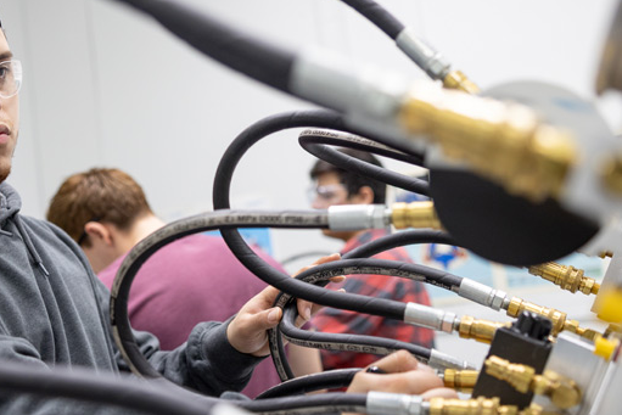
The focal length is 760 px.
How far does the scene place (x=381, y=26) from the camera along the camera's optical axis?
620mm

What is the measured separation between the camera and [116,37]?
12.1ft

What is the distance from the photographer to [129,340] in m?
0.67

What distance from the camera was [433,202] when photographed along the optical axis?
1.62 ft

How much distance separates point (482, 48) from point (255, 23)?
1007mm

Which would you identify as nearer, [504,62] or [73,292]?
[73,292]

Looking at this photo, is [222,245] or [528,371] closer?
[528,371]

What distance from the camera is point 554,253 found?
461 mm

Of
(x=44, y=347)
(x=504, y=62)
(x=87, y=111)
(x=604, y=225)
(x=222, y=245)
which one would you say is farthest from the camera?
(x=87, y=111)

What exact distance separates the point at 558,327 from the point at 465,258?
8.05ft

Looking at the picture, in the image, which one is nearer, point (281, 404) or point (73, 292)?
point (281, 404)

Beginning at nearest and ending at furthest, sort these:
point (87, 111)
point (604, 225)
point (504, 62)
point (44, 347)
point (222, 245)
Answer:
point (604, 225), point (44, 347), point (222, 245), point (504, 62), point (87, 111)

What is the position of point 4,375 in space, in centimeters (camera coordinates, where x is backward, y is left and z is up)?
(-40, 16, -9)

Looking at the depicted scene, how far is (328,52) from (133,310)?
1322 millimetres

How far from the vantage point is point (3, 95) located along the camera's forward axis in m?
0.99

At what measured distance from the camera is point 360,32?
10.5 feet

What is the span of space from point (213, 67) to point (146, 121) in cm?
48

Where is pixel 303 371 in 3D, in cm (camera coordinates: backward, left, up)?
(-163, 2, -35)

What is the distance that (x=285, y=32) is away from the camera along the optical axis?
3.39m

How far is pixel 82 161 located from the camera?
3.70 meters

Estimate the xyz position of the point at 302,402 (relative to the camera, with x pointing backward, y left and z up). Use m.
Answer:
(-0.49, 0.01, -0.13)

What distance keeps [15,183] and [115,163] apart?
1.69ft

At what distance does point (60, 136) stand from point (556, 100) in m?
3.67
